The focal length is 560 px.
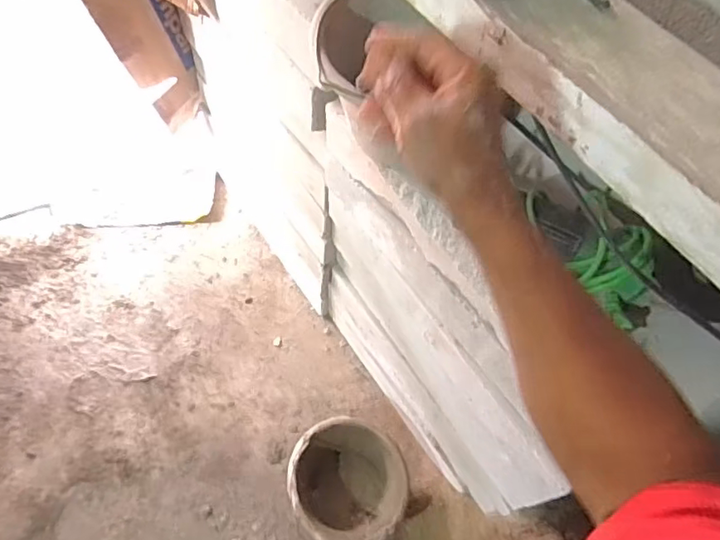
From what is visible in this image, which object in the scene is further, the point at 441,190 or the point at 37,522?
the point at 37,522

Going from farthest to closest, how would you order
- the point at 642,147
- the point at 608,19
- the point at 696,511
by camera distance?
the point at 608,19 > the point at 642,147 > the point at 696,511

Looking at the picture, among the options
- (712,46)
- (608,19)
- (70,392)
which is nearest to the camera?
(608,19)

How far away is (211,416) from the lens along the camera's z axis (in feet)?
4.485

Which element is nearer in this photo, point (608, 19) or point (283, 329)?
point (608, 19)

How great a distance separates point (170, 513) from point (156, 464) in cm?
11.4

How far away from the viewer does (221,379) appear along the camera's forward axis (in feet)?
4.641

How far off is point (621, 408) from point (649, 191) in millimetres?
142

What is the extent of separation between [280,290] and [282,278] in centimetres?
4.1

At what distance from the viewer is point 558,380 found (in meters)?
0.359

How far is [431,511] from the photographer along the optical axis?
128.2 cm

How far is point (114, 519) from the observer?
1.242 meters

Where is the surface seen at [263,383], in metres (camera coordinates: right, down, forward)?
(-0.247, 0.285, 1.419)

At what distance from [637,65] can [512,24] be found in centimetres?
9.0

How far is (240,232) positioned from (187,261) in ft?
0.559

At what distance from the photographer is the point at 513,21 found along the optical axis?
1.332 feet

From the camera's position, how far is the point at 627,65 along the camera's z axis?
39.3 centimetres

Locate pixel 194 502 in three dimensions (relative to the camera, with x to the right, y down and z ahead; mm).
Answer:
(-379, 526, 1281)

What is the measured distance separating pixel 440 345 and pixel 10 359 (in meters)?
1.146

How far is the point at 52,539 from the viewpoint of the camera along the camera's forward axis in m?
1.221

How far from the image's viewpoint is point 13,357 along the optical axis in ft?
4.612

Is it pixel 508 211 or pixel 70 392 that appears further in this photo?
pixel 70 392

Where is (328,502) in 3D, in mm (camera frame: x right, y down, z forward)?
(-76, 528, 1303)
